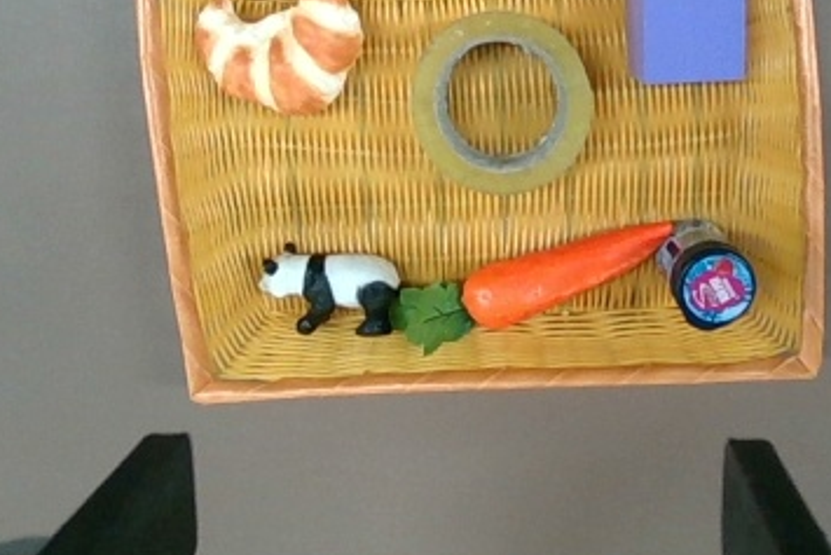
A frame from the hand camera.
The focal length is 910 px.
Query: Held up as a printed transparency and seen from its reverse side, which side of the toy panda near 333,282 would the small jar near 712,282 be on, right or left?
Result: Left.
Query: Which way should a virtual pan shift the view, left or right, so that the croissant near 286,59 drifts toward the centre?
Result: Left.
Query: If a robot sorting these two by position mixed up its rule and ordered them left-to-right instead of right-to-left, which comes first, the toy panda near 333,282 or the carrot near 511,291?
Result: The toy panda.
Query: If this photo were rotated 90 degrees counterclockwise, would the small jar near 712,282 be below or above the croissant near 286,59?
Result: Above.
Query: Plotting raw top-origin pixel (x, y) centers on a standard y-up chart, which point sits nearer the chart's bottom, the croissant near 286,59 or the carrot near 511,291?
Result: The croissant.
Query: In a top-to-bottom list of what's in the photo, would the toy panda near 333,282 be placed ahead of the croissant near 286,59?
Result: No.
